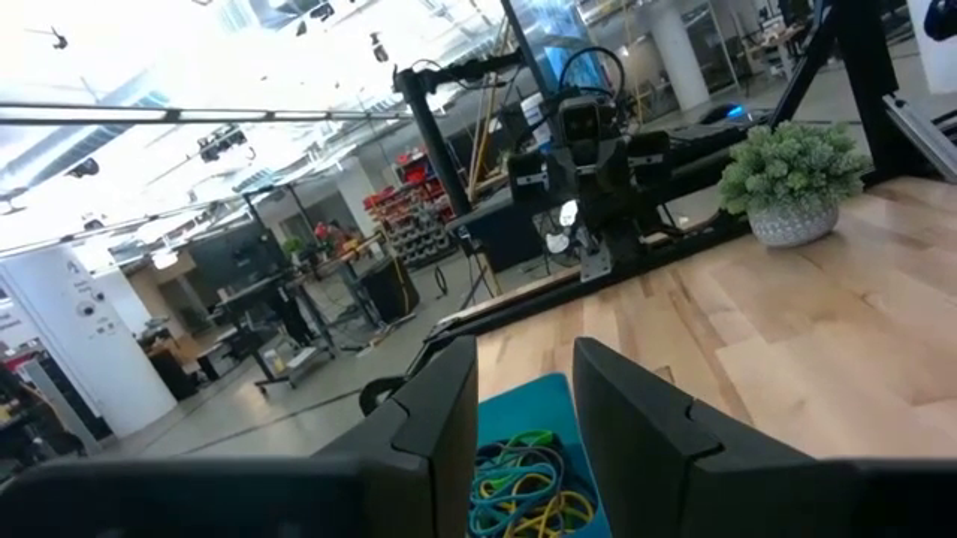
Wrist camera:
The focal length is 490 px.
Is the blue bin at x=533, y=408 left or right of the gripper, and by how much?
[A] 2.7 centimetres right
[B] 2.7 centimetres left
[A]
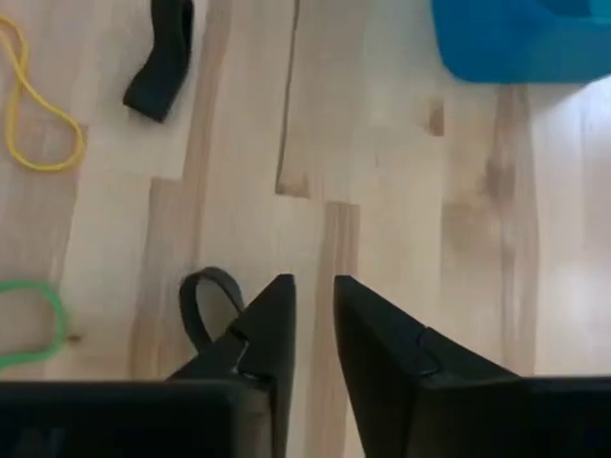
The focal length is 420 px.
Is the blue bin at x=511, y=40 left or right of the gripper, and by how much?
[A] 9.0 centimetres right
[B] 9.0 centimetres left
[A]
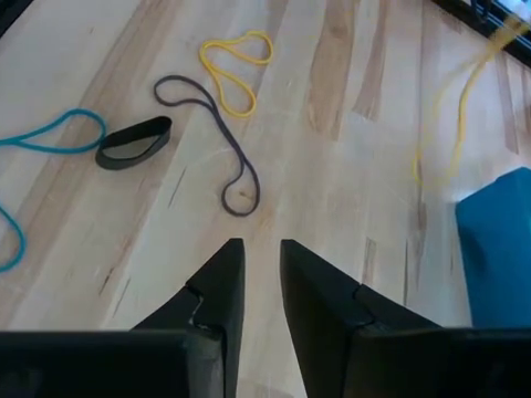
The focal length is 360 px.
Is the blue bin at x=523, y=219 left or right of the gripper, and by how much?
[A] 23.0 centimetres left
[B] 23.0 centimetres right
[B]
